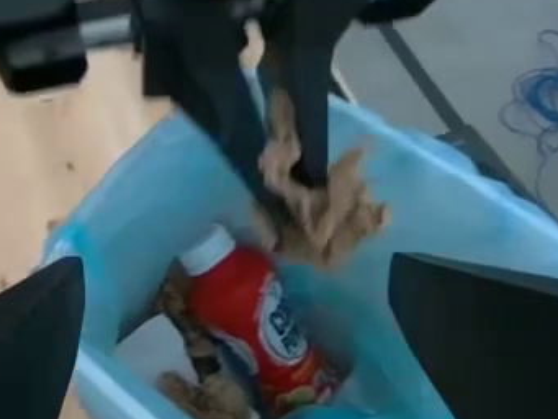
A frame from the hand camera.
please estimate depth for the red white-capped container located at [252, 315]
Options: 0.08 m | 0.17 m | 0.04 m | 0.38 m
0.38 m
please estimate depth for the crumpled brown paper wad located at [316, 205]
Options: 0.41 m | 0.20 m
0.20 m
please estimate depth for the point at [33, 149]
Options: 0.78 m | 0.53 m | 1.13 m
0.53 m
